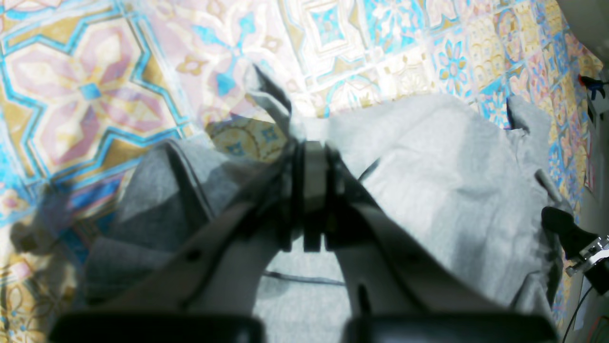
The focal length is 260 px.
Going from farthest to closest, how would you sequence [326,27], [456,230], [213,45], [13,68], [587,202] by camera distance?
[587,202] > [456,230] > [326,27] > [213,45] > [13,68]

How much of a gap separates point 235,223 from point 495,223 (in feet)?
1.325

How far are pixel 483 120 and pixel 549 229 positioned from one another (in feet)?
0.891

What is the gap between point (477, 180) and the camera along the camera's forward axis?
335 millimetres

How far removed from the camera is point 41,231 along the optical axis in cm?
12.8

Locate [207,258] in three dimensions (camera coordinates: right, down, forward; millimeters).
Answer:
(-25, 21, 63)

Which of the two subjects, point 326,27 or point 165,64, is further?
point 326,27

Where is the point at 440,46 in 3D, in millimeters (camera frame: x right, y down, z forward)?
(157, -154, 309)

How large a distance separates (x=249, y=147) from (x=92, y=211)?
96mm

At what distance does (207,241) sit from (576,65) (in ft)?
2.862

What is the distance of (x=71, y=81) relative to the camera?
13.5cm

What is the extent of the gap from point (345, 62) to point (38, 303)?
259mm

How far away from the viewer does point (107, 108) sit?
0.143 metres

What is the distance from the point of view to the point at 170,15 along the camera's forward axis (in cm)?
16.0

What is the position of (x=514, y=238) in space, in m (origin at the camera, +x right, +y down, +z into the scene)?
(0.310, 0.097, 0.387)

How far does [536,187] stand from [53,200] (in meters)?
0.612

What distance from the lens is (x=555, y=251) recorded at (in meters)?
0.468

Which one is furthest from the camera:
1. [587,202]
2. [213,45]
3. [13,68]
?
[587,202]

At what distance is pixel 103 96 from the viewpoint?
142 millimetres

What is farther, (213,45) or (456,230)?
(456,230)

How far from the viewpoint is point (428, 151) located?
280mm

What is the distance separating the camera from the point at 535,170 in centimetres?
43.9

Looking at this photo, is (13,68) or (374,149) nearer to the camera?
(13,68)
